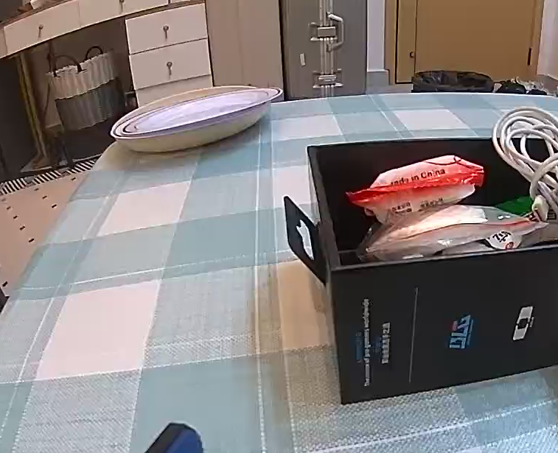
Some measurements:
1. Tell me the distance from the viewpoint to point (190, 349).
0.23 m
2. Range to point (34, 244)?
1.37 m
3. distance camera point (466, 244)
0.18 m
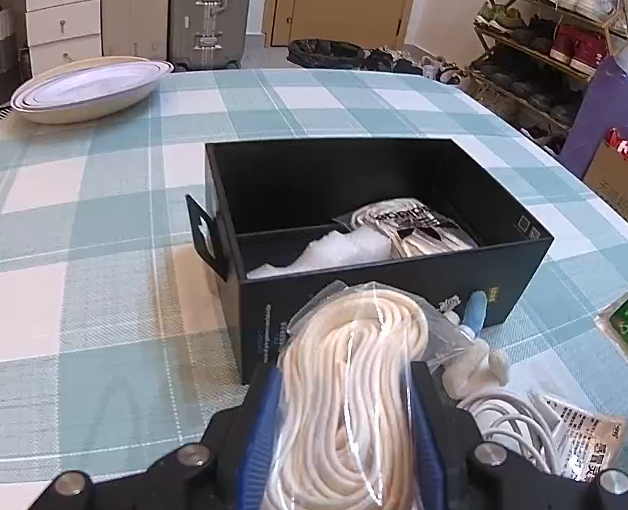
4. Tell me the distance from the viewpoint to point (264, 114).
0.46 m
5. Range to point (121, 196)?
0.31 m
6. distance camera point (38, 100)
0.38 m
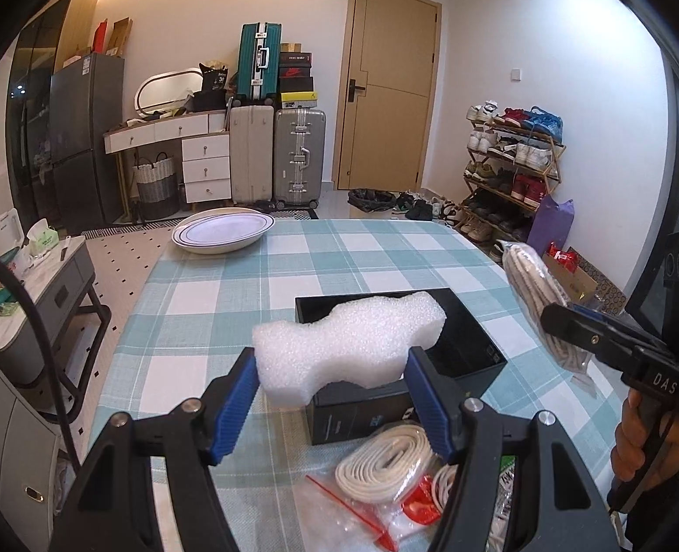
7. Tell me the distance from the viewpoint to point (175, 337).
0.28 m
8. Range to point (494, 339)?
0.33 m
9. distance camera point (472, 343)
0.25 m
